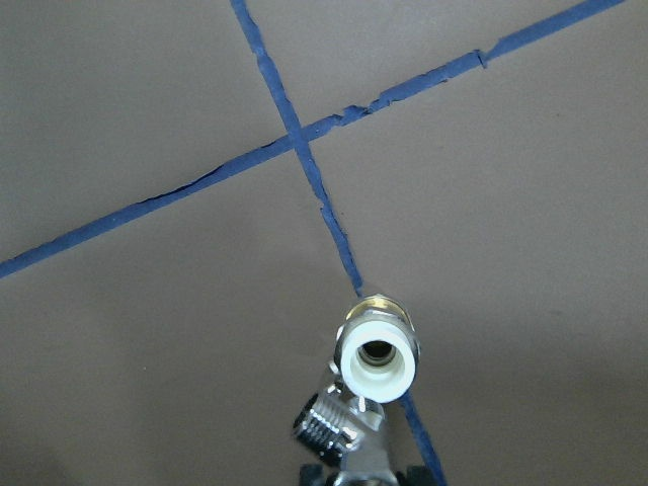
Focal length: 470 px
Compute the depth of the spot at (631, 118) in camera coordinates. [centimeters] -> 28.5
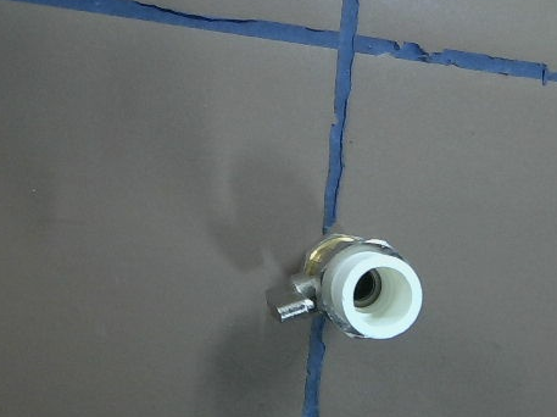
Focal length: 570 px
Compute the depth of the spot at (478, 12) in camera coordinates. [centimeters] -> 32.8
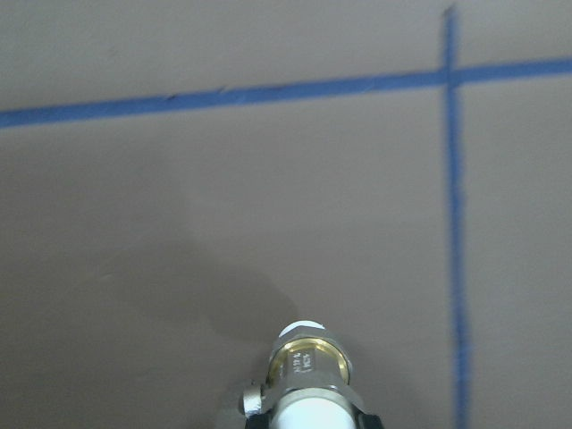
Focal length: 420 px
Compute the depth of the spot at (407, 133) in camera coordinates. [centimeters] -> 25.2
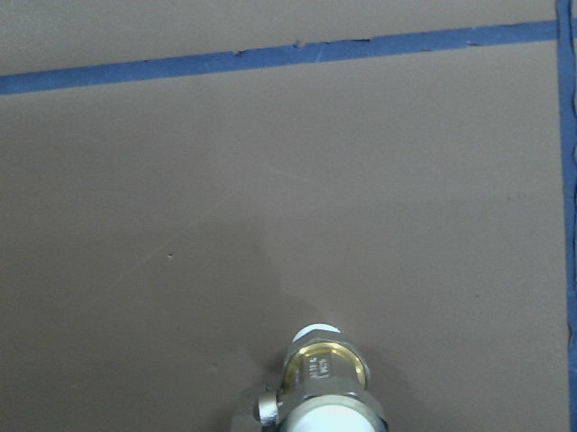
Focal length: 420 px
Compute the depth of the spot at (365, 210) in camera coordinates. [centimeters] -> 22.1
